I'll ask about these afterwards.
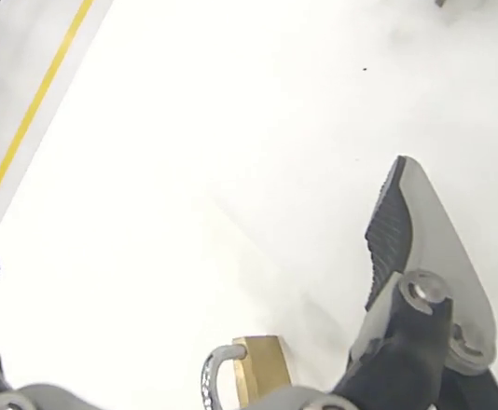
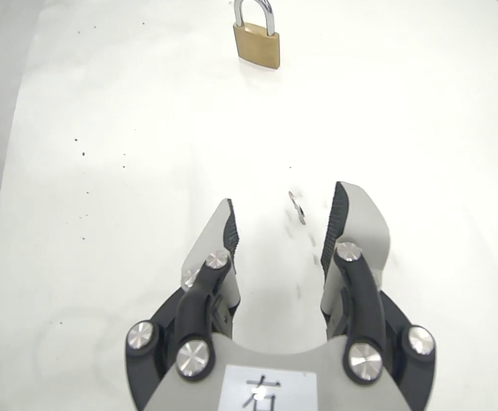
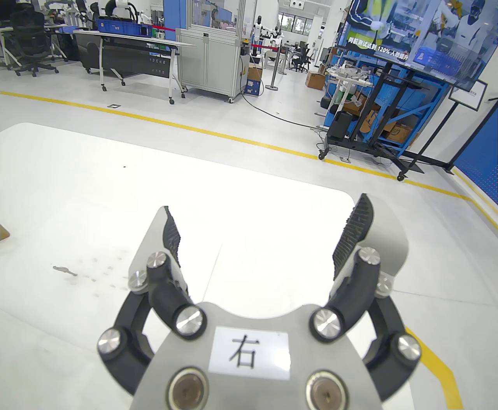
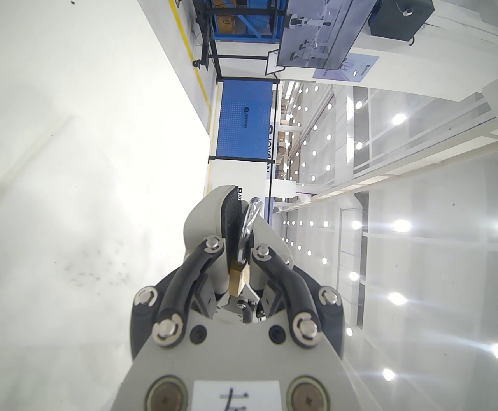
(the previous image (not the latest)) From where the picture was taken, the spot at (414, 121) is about 2386 millimeters away.
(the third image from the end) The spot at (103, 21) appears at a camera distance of 290 millimeters.
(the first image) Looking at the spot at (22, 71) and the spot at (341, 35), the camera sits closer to the spot at (341, 35).
